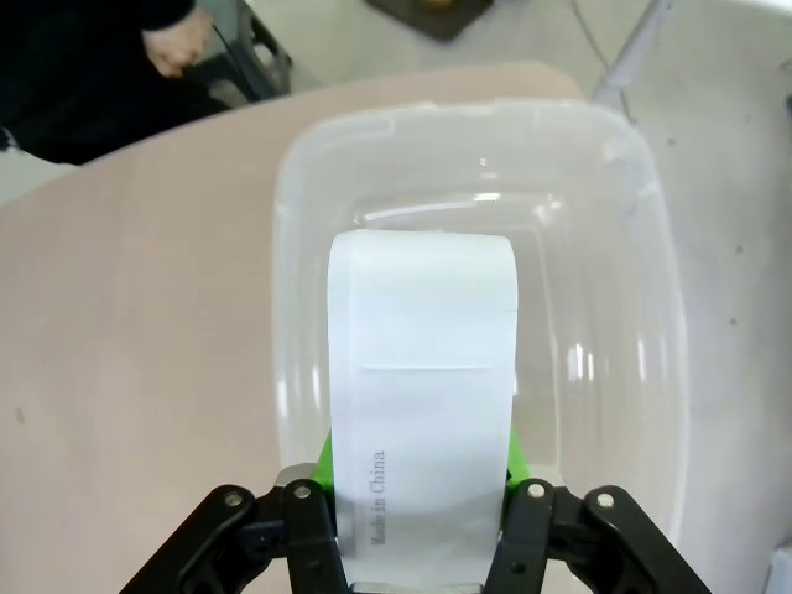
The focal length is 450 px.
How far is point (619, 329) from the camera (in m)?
0.293
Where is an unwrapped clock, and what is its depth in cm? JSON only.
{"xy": [421, 348], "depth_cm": 9.9}
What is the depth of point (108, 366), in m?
0.336
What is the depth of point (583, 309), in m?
0.304
